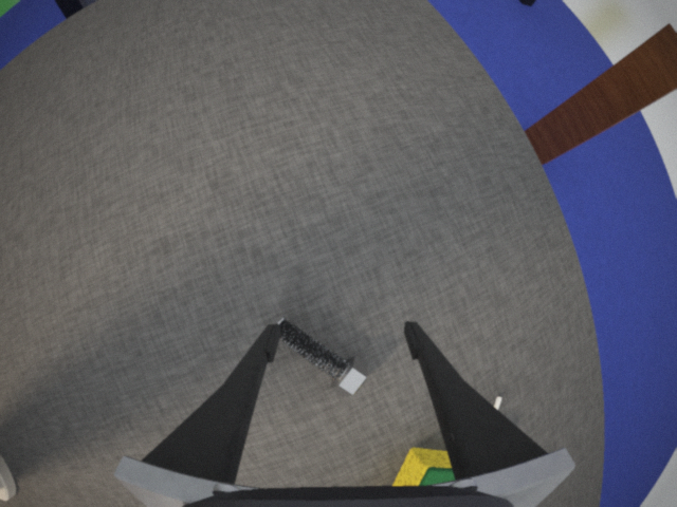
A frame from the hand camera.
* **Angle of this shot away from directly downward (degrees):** 12°
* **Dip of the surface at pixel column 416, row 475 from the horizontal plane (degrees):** 89°
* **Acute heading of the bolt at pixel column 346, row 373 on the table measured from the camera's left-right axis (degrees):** 37°
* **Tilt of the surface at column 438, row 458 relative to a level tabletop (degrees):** 90°
